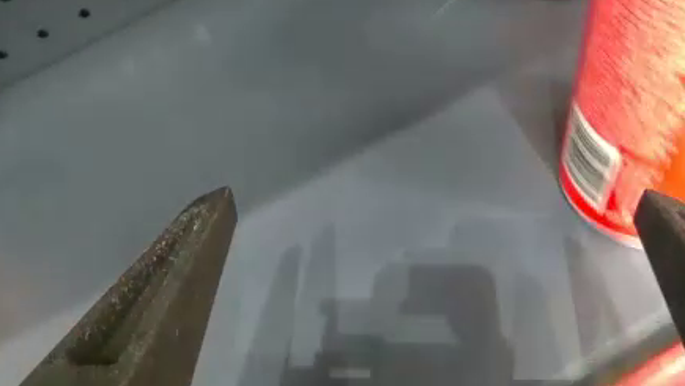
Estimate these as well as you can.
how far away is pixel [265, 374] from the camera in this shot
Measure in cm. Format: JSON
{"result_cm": 18.1}

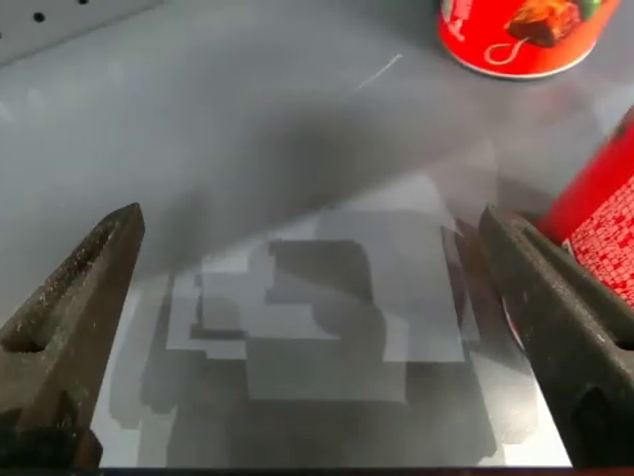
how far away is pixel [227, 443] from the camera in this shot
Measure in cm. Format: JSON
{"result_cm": 13.0}

